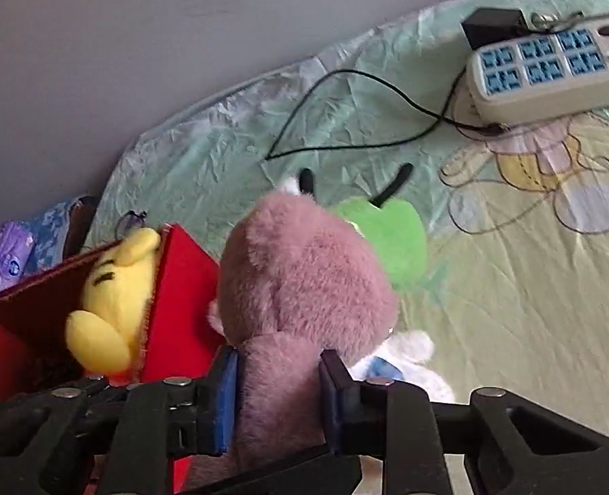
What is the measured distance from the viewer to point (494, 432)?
0.249ft

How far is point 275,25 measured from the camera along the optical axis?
2.144 feet

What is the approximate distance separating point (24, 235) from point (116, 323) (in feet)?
1.974

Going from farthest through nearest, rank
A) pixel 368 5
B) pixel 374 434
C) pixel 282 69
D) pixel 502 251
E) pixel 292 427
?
pixel 282 69 → pixel 368 5 → pixel 502 251 → pixel 292 427 → pixel 374 434

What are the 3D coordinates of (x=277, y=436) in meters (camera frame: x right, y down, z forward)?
(-0.006, 0.047, 0.120)

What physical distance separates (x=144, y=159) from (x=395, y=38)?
0.411 m

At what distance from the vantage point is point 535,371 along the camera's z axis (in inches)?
11.95

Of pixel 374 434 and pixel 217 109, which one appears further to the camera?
pixel 217 109

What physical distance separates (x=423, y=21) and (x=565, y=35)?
0.673 ft

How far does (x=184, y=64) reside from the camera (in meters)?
0.707

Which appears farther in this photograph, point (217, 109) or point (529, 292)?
point (217, 109)

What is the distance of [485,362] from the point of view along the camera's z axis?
0.326 meters

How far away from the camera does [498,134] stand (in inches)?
17.24

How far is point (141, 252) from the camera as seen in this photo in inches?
12.65

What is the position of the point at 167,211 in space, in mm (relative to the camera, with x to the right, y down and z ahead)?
(-173, -46, 628)

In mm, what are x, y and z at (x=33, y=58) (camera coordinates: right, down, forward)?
(-433, -303, 696)

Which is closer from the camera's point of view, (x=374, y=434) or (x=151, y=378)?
(x=374, y=434)

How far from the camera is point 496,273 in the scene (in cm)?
36.2

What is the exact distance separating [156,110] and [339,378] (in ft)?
2.454

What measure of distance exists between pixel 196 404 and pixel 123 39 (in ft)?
2.344

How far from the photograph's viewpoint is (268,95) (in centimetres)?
67.2

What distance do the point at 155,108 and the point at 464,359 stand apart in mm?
634

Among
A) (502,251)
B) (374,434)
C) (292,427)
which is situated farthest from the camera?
(502,251)
